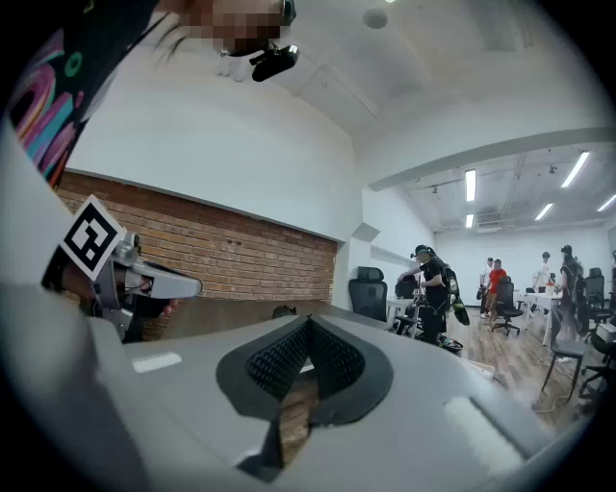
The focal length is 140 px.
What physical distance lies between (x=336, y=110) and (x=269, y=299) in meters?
2.467

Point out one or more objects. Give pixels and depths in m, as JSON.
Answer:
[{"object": "umbrella", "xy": [283, 312], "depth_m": 0.738}]

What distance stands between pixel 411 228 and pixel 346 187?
239.6 centimetres

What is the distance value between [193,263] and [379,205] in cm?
202.7

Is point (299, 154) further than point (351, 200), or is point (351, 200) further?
point (351, 200)

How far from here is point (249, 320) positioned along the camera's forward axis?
2.287 ft

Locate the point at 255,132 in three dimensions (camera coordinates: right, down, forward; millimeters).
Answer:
(-477, -984, 1027)

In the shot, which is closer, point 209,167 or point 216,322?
point 216,322

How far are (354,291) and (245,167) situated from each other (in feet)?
4.851

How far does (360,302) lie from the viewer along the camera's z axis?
1375mm

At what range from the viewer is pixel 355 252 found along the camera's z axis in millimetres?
1580

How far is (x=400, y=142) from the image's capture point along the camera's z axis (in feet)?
4.238

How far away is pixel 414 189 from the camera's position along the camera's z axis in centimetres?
282.1

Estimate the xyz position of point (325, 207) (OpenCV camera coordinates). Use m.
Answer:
(0.154, -0.386, 1.432)

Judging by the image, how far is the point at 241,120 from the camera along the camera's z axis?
0.951m

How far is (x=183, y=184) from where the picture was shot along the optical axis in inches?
28.50

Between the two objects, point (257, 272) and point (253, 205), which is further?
point (257, 272)

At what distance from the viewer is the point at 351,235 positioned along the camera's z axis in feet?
5.109
